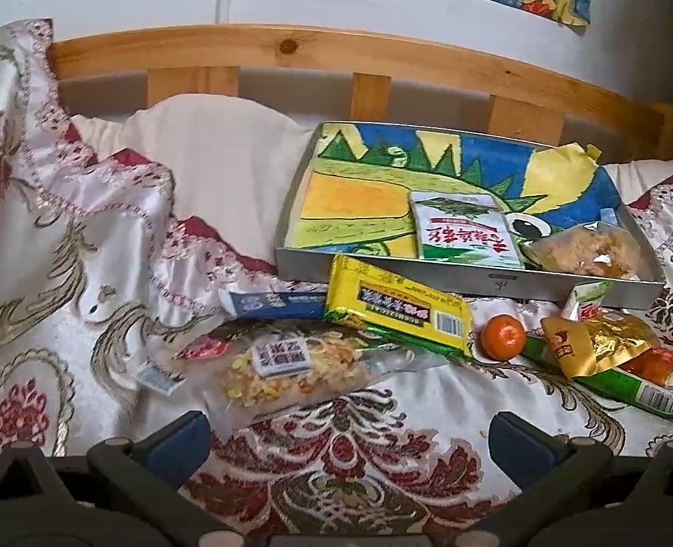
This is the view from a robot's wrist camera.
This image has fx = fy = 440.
the spot at pixel <63, 170> distance from lens (mm): 342
the spot at pixel <649, 347> observed depth (mm): 258
depth to the spot at pixel <327, 500> (mm): 194
further back: the spot at pixel <472, 0> or the spot at pixel <329, 301>: spot at pixel <472, 0>
the spot at pixel <44, 385> camera range (mm): 174
3D distance between the spot at pixel <63, 170> and the spot at pixel <44, 385> (mm): 252
